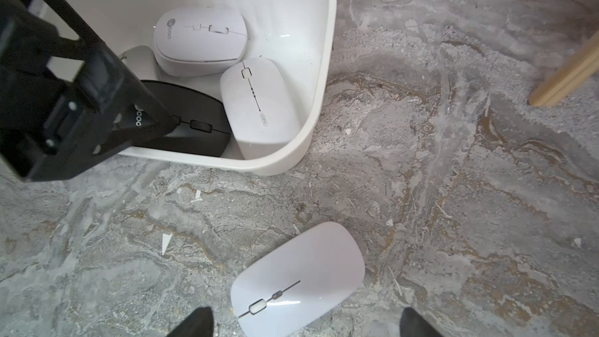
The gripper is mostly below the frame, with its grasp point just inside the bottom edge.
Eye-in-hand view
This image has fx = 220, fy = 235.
<question>Estimate the straight-line distance from the gripper tips to the long white mouse at [262, 115].</question>
<answer>roughly 0.150 meters</answer>
